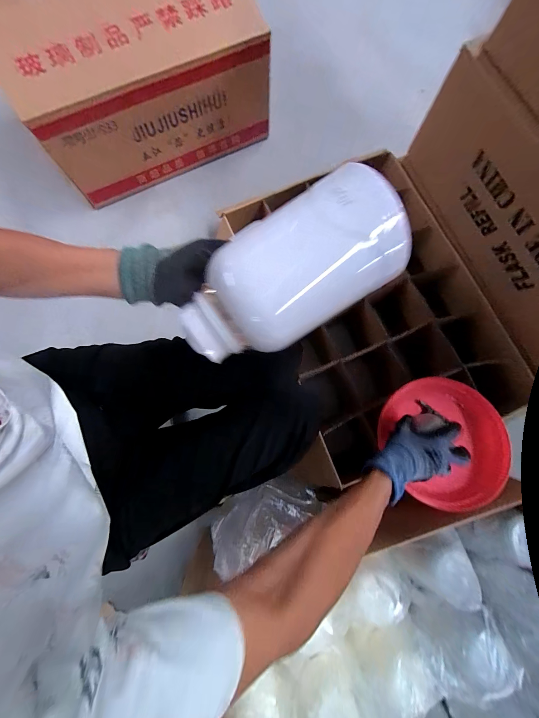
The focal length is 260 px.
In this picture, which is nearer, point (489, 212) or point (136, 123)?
point (489, 212)

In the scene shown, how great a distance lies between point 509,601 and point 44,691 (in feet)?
2.176

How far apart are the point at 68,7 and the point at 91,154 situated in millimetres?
389

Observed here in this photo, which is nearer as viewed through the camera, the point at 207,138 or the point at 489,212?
the point at 489,212

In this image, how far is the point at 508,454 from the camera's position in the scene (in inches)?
17.97

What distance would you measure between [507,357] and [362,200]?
22.30 inches

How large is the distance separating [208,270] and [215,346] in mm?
76

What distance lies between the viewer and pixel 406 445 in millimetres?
381

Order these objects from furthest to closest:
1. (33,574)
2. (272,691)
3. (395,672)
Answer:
(272,691) → (395,672) → (33,574)

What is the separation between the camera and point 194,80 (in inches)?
27.93

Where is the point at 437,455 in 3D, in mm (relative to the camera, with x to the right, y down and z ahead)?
(249, 142, 379)

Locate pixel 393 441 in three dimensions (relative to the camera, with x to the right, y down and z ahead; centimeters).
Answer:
(18.6, 12.4, 38.5)

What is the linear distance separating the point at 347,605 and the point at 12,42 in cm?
159.8

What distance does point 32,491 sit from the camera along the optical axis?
0.199 m

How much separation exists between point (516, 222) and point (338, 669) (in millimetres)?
870

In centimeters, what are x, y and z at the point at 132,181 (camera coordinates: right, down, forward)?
(-46.8, -60.6, 87.4)

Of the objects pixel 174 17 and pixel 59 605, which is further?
pixel 174 17

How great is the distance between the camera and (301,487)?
58.3 centimetres

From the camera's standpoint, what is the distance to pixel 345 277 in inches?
9.77

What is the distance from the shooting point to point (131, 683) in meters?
0.132

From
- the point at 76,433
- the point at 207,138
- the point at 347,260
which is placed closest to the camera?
the point at 347,260

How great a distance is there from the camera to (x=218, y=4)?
26.86 inches

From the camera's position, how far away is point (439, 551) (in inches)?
17.33
